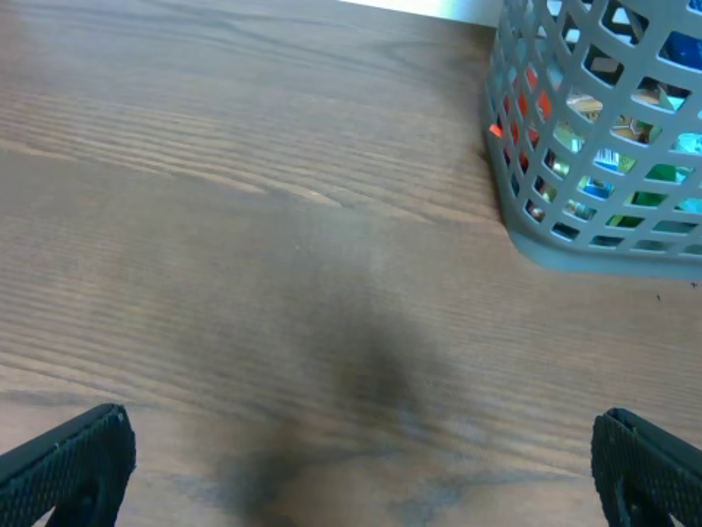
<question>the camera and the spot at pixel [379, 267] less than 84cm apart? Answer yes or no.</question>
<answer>yes</answer>
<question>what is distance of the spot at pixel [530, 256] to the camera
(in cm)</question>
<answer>I'd estimate 36.9cm.</answer>
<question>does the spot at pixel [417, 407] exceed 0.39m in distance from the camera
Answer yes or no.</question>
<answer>no</answer>
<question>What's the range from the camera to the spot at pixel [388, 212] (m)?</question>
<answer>The camera is 0.385m from the spot at pixel [388, 212].</answer>
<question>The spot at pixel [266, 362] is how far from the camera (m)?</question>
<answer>That's 0.301m.</answer>
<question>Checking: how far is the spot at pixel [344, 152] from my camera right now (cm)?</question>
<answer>It's roughly 42.3cm from the lens.</answer>
